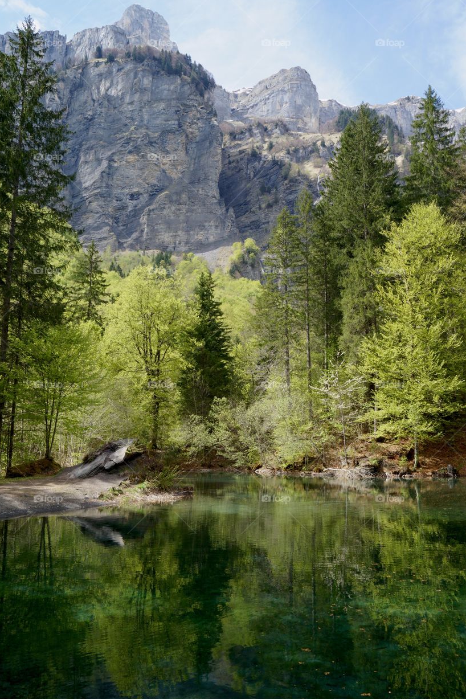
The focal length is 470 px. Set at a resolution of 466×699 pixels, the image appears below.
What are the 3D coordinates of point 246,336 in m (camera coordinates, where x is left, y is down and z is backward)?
(-1.56, -1.45, -52.53)

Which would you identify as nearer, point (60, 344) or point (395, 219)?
point (60, 344)

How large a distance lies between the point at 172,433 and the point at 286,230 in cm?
1725

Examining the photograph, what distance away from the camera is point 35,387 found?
1985cm

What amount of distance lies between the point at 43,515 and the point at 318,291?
25.9 m

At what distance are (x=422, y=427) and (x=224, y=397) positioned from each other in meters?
14.5

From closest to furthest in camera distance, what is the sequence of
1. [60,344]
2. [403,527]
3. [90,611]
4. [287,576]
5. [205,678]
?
[205,678] < [90,611] < [287,576] < [403,527] < [60,344]

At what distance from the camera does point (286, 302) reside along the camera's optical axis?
114ft

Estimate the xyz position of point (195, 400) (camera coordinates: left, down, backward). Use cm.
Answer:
(282, 379, -3527)

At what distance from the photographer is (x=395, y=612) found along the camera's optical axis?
721 centimetres

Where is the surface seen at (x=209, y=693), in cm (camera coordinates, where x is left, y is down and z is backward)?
(25, 365, -499)

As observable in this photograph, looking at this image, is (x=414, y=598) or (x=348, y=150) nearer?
(x=414, y=598)

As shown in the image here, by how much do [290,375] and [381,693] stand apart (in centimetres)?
2890

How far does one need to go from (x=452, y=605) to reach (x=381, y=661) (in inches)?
96.3

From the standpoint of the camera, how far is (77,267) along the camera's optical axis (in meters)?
36.6

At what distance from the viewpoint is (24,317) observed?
2033 cm

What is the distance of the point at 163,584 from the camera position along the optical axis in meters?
8.45

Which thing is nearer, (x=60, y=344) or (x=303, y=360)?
(x=60, y=344)

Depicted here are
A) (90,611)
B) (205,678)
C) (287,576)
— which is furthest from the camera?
(287,576)

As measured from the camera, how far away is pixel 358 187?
32615 millimetres

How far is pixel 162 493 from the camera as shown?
794 inches

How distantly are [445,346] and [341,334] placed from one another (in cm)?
927

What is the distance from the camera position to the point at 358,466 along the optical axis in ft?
91.0
